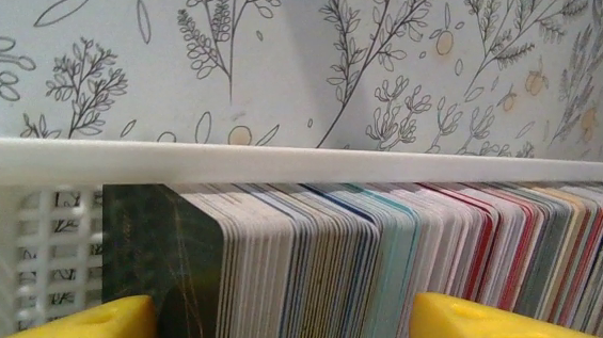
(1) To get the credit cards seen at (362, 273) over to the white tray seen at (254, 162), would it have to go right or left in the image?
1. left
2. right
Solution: 1
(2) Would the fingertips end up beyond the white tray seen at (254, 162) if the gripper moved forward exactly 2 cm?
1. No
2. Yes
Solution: 2
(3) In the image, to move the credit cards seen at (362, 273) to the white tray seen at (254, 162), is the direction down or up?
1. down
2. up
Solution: 2
